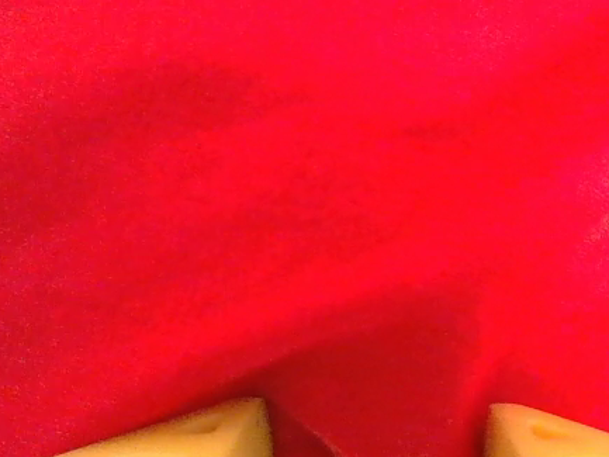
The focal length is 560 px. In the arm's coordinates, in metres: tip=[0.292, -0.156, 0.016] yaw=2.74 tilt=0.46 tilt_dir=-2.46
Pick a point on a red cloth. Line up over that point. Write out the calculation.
Red cloth: pixel (386, 162)
Going straight down, the gripper lands at: (376, 428)
Gap right in the image ≈ 0.001 m
Gap up in the image ≈ 0.045 m
Image right, in the arm's axes = (cos(yaw), sin(yaw)) = (cos(2.74), sin(2.74)) = (-0.920, 0.391)
Image up, in the arm's axes = (-sin(yaw), cos(yaw)) = (-0.391, -0.920)
Move = gap right · image right + gap up · image up = 0.001 · (-0.920, 0.391) + 0.045 · (-0.391, -0.920) = (-0.019, -0.041) m
Goal = tip + move = (0.292, -0.156) + (-0.019, -0.041) = (0.273, -0.197) m
Length of the move = √((-0.019)² + (-0.041)²) = 0.045 m
Lined up before moving (within 0.02 m)? 0.045 ≥ 0.02, so no
